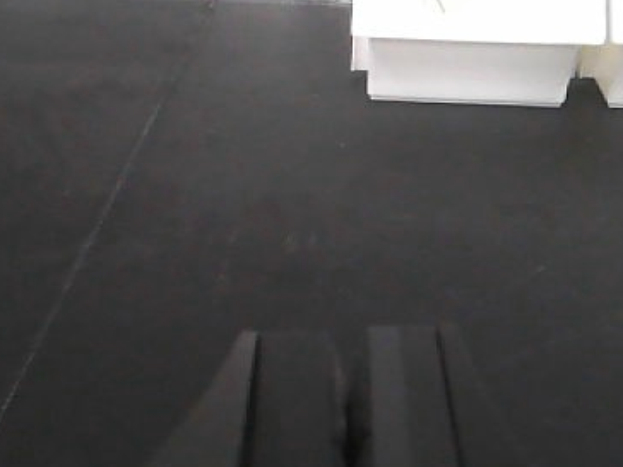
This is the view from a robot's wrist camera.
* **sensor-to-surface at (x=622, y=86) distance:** 53.6 cm
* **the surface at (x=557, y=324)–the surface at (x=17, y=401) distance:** 22.5 cm
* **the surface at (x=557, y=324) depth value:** 37.2 cm
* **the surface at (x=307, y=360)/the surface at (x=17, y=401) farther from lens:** the surface at (x=17, y=401)
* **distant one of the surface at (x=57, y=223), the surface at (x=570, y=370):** the surface at (x=57, y=223)
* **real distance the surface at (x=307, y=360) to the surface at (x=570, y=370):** 26.7 cm
